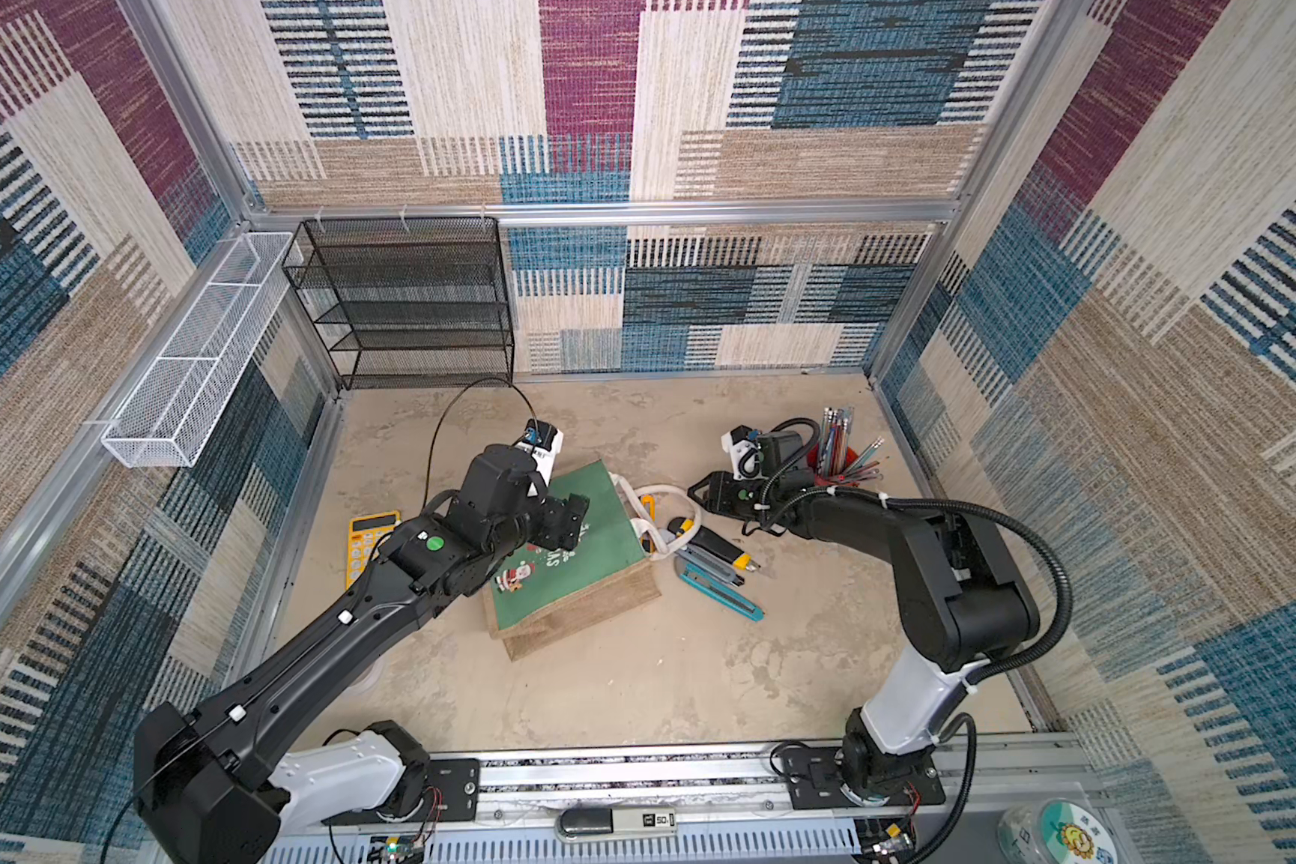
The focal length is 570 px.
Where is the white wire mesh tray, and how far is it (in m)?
(258, 267), 0.937 m
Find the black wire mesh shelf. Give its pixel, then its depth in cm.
(392, 301), 111.4 cm
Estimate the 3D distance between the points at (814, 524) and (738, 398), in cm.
52.6
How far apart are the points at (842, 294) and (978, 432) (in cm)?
35.6
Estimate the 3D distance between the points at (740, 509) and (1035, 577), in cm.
44.1
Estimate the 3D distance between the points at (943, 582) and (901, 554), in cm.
3.9
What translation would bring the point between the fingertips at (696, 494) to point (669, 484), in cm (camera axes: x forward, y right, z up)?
7.0, -3.6, 1.2
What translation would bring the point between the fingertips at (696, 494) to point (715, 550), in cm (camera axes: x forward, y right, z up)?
-2.3, 2.8, -9.1
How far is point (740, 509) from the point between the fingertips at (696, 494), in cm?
11.9
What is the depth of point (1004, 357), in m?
0.893
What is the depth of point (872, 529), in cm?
60.0
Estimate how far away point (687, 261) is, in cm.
106.6
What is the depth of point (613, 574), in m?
0.803
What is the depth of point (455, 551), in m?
0.526
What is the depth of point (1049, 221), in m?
0.798
